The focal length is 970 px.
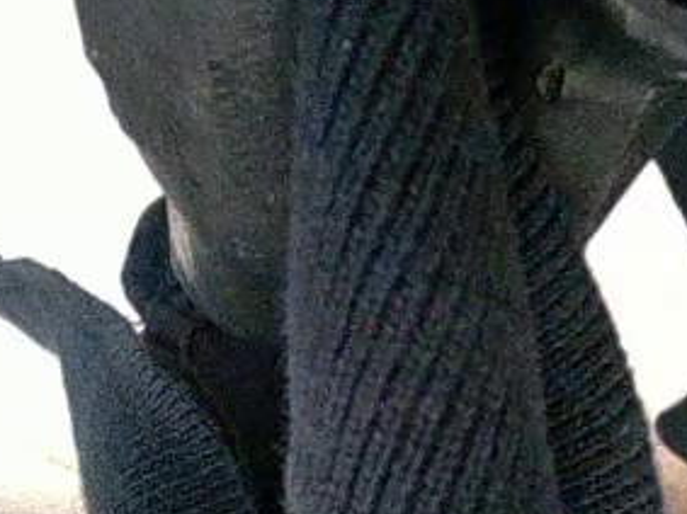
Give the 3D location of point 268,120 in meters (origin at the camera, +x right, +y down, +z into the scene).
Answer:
(-0.005, -0.008, 0.060)

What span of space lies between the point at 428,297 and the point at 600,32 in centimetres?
2.0

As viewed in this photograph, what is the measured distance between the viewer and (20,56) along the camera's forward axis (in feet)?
2.611

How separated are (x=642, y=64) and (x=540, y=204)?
0.035ft

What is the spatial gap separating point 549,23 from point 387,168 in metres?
0.016

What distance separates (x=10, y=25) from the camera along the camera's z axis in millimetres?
783

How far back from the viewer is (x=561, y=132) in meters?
0.063

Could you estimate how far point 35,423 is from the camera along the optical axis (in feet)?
3.253

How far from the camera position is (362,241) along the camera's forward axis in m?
0.053

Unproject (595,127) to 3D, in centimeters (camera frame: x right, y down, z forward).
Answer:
(1.6, -0.8, 6.4)

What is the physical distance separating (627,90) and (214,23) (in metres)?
0.026

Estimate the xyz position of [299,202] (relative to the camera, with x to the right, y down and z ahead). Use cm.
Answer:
(-0.2, -0.3, 5.6)

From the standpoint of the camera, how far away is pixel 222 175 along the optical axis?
66 millimetres

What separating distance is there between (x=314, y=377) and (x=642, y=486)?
0.092 ft

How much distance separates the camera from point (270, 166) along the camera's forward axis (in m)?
0.063

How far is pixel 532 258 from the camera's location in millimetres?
61

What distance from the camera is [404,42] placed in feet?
0.173
